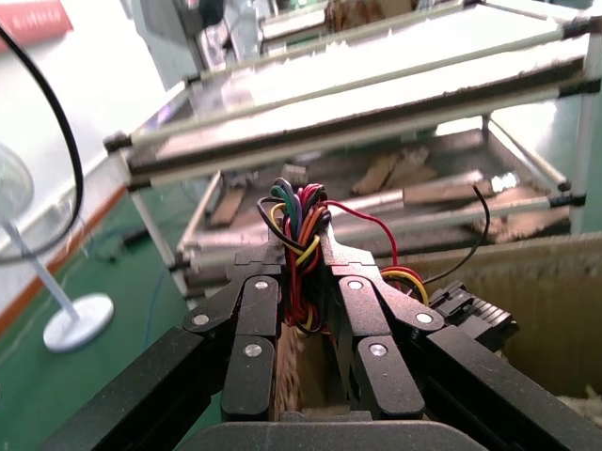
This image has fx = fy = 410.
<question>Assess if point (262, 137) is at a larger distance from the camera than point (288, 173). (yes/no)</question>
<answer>No</answer>
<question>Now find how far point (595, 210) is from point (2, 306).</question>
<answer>2.88m</answer>
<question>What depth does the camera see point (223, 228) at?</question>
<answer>1.41m</answer>
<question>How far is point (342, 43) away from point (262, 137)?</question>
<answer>0.70m</answer>
